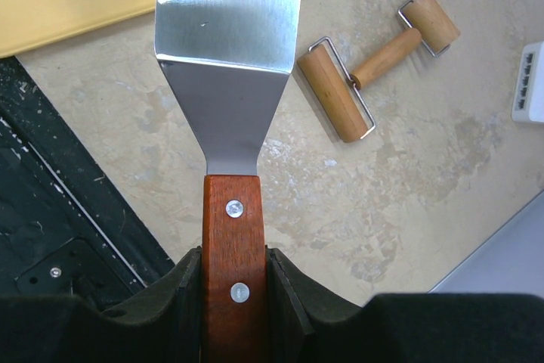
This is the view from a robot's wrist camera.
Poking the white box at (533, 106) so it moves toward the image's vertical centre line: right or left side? right
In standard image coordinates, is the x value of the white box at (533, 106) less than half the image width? no
